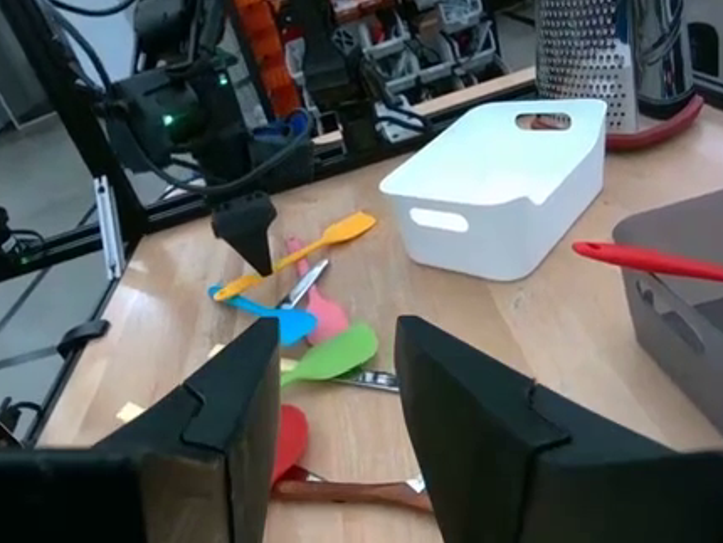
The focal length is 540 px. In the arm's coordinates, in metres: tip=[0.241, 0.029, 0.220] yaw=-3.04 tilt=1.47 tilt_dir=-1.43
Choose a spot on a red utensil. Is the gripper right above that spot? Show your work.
Red utensil: pixel (634, 258)
Going straight down, the gripper lands: below the image
Offset right in the image ≈ 0.139 m
Offset up in the image ≈ 0.164 m
Image right, in the arm's axes = (cos(yaw), sin(yaw)) = (cos(-3.04), sin(-3.04)) = (-0.995, -0.101)
Image up, in the arm's axes = (-sin(yaw), cos(yaw)) = (0.101, -0.995)
Move = offset right · image right + offset up · image up = 0.139 · (-0.995, -0.101) + 0.164 · (0.101, -0.995) = (-0.122, -0.177) m
New position = tip + move = (0.241, 0.029) + (-0.122, -0.177) = (0.119, -0.148) m
Length of the move = √((-0.122)² + (-0.177)²) = 0.215 m
Lined up (within 0.02 m)? 0.215 ≥ 0.02, so no
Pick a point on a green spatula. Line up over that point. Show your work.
Green spatula: pixel (332, 358)
Going straight down, the gripper lands: below the image
Offset right in the image ≈ -0.048 m
Offset up in the image ≈ 0.255 m
Image right, in the arm's axes = (cos(yaw), sin(yaw)) = (cos(-3.04), sin(-3.04)) = (-0.995, -0.101)
Image up, in the arm's axes = (-sin(yaw), cos(yaw)) = (0.101, -0.995)
Move = offset right · image right + offset up · image up = -0.048 · (-0.995, -0.101) + 0.255 · (0.101, -0.995) = (0.074, -0.249) m
New position = tip + move = (0.241, 0.029) + (0.074, -0.249) = (0.315, -0.220) m
Length of the move = √(0.074² + (-0.249)²) = 0.260 m
Lined up before moving (within 0.02 m)? 0.260 ≥ 0.02, so no
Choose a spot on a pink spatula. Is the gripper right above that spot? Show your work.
Pink spatula: pixel (332, 316)
Going straight down, the gripper lands: below the image
Offset right in the image ≈ -0.046 m
Offset up in the image ≈ 0.321 m
Image right, in the arm's axes = (cos(yaw), sin(yaw)) = (cos(-3.04), sin(-3.04)) = (-0.995, -0.101)
Image up, in the arm's axes = (-sin(yaw), cos(yaw)) = (0.101, -0.995)
Move = offset right · image right + offset up · image up = -0.046 · (-0.995, -0.101) + 0.321 · (0.101, -0.995) = (0.078, -0.315) m
New position = tip + move = (0.241, 0.029) + (0.078, -0.315) = (0.319, -0.286) m
Length of the move = √(0.078² + (-0.315)²) = 0.325 m
Lined up (within 0.02 m)? 0.325 ≥ 0.02, so no
